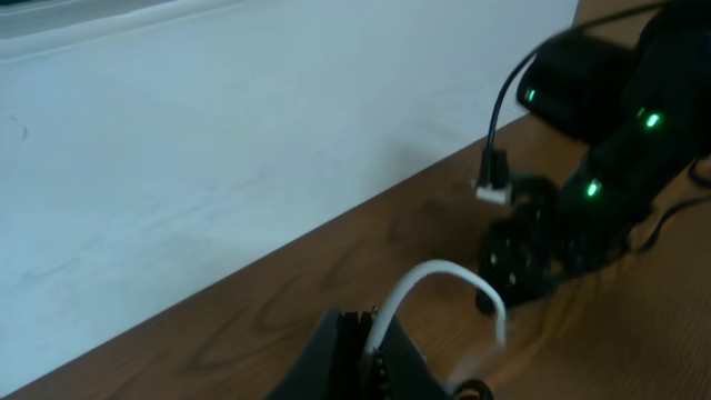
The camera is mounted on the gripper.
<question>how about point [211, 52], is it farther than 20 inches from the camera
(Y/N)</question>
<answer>N.</answer>
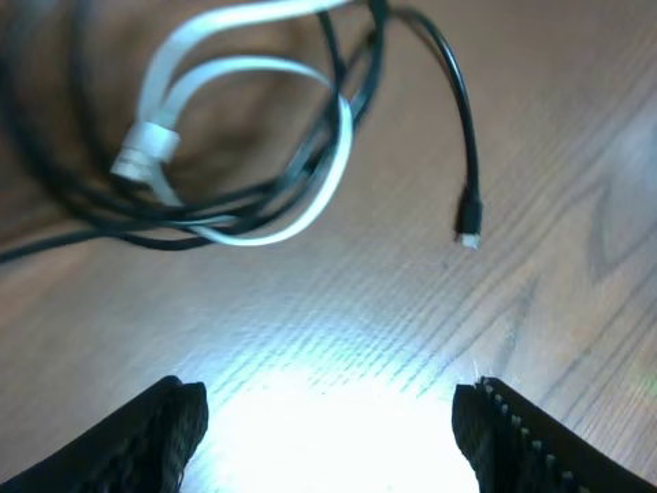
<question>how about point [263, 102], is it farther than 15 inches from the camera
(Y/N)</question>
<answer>N.</answer>
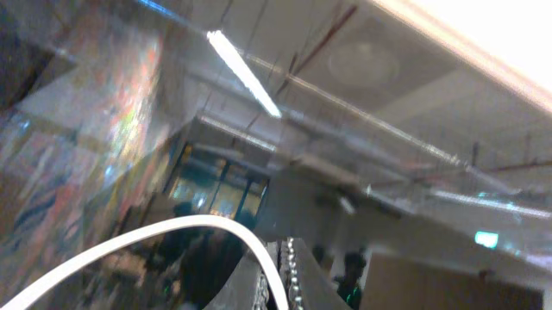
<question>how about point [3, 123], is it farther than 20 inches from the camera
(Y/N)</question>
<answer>Y.</answer>
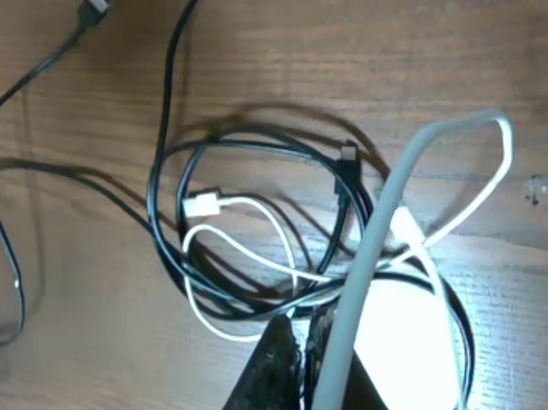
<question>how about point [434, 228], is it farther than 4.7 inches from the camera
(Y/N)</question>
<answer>Y.</answer>
